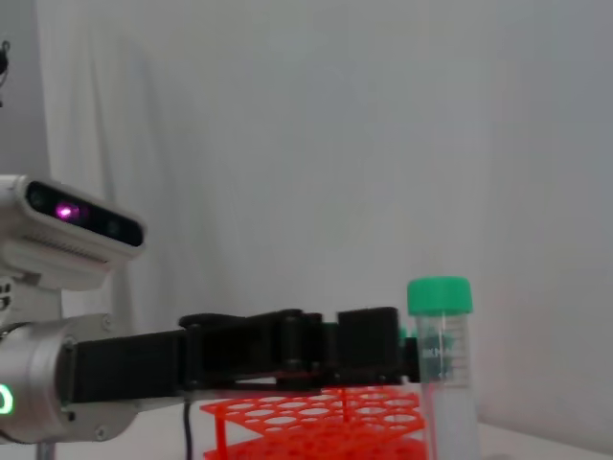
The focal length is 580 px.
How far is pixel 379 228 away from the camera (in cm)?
73.4

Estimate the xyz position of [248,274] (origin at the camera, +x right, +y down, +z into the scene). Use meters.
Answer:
(-0.103, 0.069, 0.922)

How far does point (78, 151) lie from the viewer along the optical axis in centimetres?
119.3

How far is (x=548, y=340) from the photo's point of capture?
586 mm

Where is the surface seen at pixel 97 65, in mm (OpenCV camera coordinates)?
(-454, -349, 1231)

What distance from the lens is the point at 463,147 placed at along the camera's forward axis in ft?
2.11

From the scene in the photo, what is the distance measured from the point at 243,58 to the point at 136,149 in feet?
1.16

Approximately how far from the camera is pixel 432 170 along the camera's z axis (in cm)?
67.5

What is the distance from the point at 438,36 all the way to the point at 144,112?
653 millimetres

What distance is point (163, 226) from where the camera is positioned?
1.09 m

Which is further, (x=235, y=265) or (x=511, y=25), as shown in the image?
(x=235, y=265)

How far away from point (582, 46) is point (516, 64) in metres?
0.07

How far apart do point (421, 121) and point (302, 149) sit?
0.667 feet

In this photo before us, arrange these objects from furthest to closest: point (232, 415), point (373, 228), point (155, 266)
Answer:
point (155, 266) → point (373, 228) → point (232, 415)

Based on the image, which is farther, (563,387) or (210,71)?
(210,71)

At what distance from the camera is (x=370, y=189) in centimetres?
74.2

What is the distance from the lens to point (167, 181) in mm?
1076
